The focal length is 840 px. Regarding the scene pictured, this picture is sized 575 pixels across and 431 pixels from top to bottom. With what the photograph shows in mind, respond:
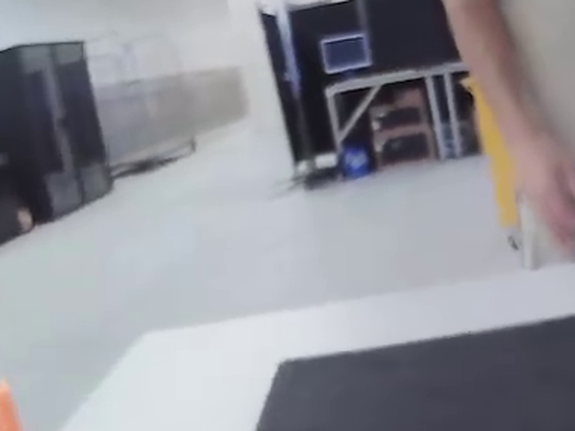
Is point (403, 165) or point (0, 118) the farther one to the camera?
point (403, 165)

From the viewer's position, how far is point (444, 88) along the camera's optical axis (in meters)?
6.876

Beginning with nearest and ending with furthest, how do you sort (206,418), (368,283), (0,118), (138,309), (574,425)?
1. (574,425)
2. (206,418)
3. (368,283)
4. (138,309)
5. (0,118)

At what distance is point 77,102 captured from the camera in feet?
23.484

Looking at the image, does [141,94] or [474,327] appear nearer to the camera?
[474,327]

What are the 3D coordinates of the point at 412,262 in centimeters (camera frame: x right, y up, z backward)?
(60.8, -22.7, -405.1)

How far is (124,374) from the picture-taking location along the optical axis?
39.81 inches

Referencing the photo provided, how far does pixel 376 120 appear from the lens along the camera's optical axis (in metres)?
7.082

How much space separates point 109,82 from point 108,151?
26.89 inches

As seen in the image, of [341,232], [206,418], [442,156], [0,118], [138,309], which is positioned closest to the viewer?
[206,418]

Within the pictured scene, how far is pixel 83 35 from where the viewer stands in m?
7.399

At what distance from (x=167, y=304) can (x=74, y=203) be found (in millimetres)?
3132

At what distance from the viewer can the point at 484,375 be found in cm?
77.1

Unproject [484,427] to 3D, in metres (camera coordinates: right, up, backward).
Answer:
(0.164, -0.176, -0.667)

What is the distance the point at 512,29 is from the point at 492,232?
3317 millimetres

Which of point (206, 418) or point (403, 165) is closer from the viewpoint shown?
point (206, 418)

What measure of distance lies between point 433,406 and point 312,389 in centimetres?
15.0

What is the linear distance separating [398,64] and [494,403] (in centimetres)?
652.2

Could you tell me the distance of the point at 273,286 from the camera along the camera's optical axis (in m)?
4.142

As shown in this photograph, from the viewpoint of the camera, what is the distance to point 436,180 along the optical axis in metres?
6.123

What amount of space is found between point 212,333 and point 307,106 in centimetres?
629.2

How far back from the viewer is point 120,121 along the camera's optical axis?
304.29 inches

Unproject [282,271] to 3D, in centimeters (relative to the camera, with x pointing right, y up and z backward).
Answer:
(-2.8, -29.2, -437.6)
